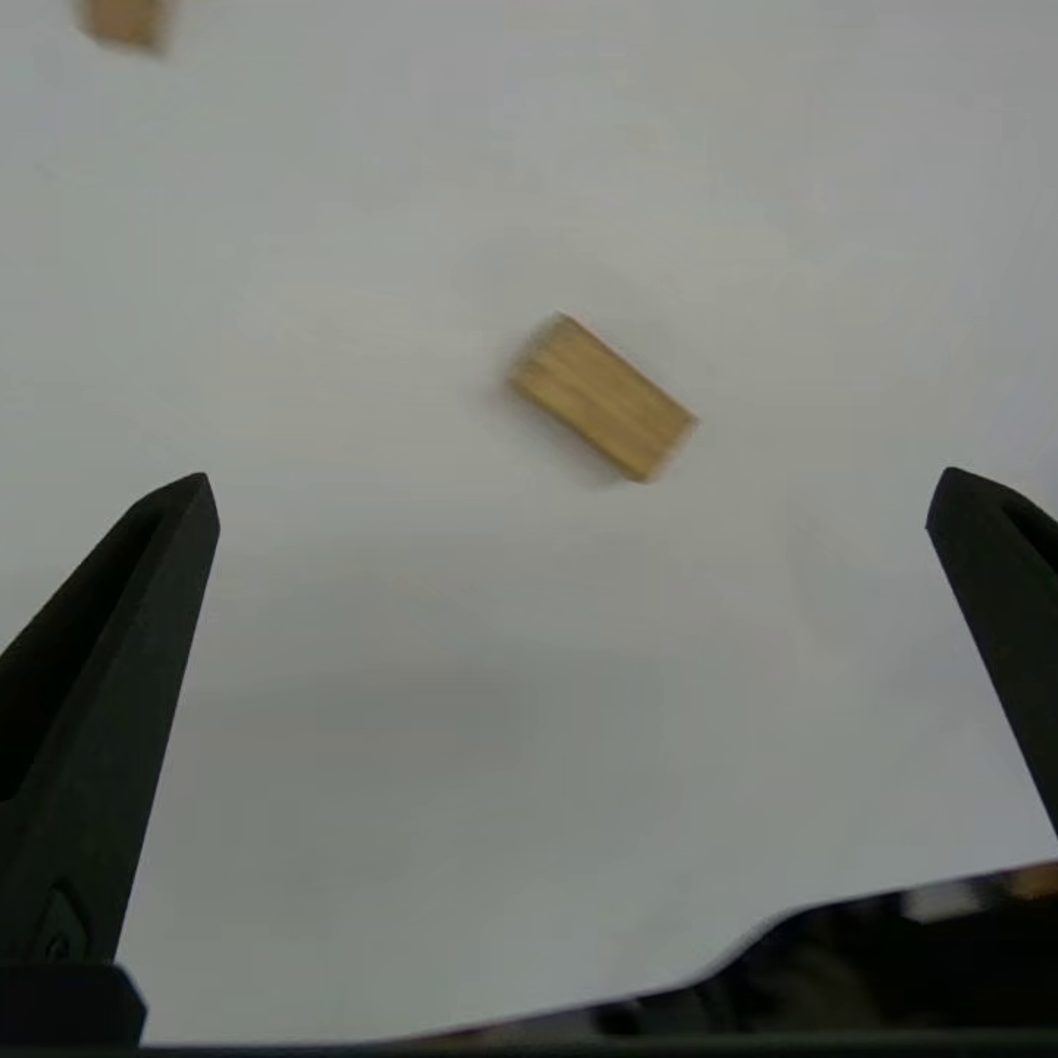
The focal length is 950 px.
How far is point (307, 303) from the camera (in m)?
0.341
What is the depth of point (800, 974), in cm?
39.7
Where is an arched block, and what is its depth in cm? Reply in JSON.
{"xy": [601, 396], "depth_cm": 32.8}
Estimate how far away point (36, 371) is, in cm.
33.1
